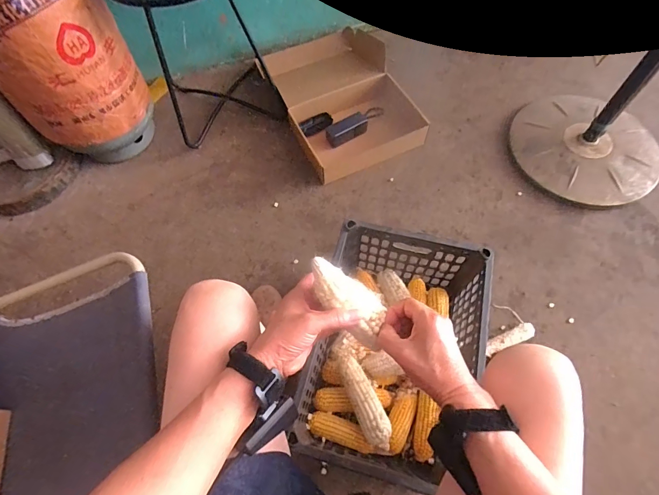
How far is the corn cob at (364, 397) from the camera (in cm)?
73.7
